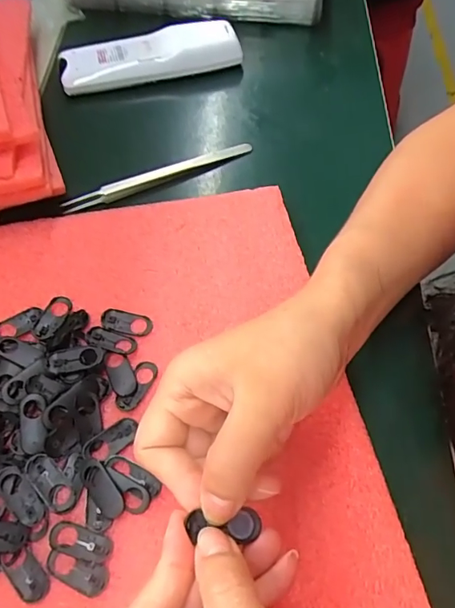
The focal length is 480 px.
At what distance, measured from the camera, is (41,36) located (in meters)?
0.458

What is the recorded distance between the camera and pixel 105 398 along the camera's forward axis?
0.890ft

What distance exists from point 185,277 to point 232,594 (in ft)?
0.637

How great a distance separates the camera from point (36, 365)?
26.8 centimetres

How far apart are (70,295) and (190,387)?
0.134m

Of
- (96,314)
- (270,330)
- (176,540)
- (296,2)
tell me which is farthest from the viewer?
(296,2)

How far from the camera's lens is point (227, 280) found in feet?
1.034

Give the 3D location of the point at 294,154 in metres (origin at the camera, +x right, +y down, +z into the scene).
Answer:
(0.055, -0.123, 0.394)

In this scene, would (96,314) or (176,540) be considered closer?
(176,540)

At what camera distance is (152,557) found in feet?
0.771

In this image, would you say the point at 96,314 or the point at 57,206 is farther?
the point at 57,206

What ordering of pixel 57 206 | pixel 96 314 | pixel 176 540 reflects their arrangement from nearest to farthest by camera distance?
1. pixel 176 540
2. pixel 96 314
3. pixel 57 206

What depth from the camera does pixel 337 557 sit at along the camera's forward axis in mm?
235

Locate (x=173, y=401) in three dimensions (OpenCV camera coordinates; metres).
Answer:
(-0.024, 0.043, 0.211)

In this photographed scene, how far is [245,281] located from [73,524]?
17.1 cm

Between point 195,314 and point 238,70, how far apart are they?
265 millimetres

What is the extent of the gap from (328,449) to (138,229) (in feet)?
0.625

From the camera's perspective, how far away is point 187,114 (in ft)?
1.358

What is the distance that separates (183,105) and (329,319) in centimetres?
28.5

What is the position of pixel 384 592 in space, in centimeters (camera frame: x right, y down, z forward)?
(7.4, 13.7, 22.8)

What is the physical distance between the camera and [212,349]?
21.2 centimetres

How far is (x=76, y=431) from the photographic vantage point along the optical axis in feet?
0.846

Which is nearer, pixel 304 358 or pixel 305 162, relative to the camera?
pixel 304 358
